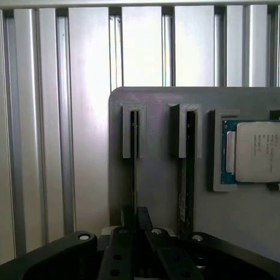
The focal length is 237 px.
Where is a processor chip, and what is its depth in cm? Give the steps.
Position in the image: (260, 150)
Edge pixels: (262, 121), (262, 182)
Span in the image = 182 - 121 = 61 px
Real span ≈ 4.2 cm
Depth = focal length × real span / span in the image = 237 × 4.2 / 61 = 16.3 cm
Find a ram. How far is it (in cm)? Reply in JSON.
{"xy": [133, 144], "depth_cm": 15.2}
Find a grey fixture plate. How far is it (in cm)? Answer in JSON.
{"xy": [157, 192], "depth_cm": 17.4}
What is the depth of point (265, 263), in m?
0.079
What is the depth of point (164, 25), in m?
0.178
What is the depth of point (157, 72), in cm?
17.8
